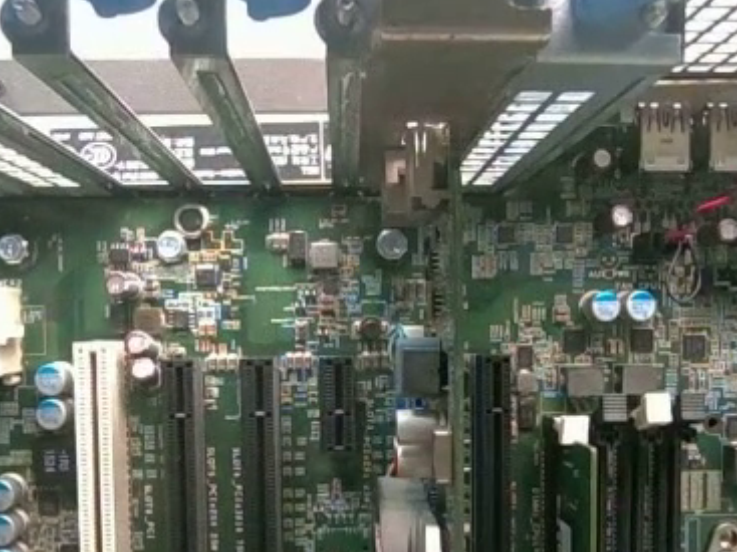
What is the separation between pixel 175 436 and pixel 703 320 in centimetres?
14.6

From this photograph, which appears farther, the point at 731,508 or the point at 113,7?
the point at 731,508

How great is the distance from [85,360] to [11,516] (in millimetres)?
47

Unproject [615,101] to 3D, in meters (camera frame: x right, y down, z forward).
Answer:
(0.039, -0.027, 0.128)

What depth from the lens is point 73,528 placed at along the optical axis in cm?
20.6

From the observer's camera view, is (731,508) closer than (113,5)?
No

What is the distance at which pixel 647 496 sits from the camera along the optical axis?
209mm

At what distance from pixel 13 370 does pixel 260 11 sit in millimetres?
139

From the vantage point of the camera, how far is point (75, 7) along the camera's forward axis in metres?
0.10

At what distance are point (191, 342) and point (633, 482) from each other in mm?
125

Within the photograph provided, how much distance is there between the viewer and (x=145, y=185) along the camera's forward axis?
0.21m

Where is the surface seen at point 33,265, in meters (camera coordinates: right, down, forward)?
(-0.089, -0.002, 0.210)

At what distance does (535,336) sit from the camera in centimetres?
21.4

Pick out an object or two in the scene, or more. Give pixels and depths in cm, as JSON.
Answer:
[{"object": "green motherboard", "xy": [334, 454], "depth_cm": 20.9}]

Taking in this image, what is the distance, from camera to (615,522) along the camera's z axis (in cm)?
20.8

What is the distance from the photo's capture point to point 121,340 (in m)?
0.21

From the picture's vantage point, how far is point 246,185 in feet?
0.68
